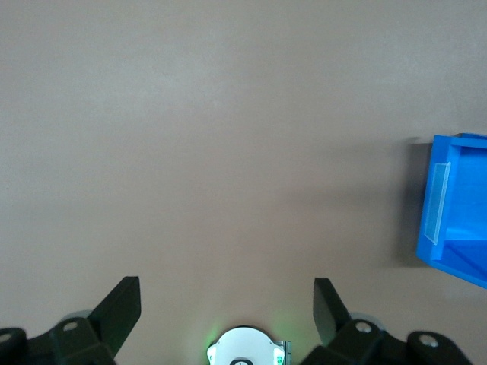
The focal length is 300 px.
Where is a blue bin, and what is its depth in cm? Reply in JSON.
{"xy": [452, 242], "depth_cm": 60.2}
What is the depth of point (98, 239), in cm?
68.4
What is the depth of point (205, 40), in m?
0.556
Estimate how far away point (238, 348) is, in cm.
69.9
